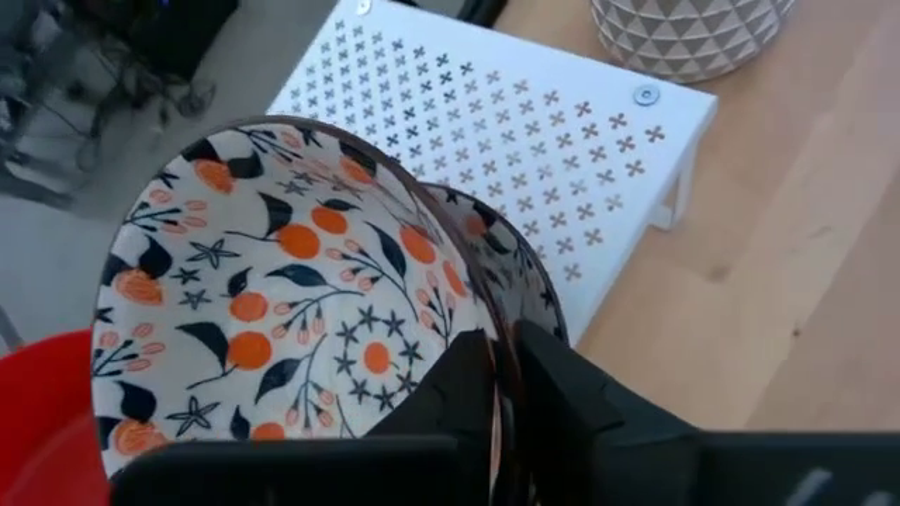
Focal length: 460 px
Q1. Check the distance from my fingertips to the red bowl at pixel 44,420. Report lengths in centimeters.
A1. 21.2

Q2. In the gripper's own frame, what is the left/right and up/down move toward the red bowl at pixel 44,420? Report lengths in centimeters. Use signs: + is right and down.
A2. (-18.7, 7.7)

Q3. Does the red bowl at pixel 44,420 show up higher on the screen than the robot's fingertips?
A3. no

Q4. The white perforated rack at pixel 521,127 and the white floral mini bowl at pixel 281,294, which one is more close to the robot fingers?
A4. white floral mini bowl

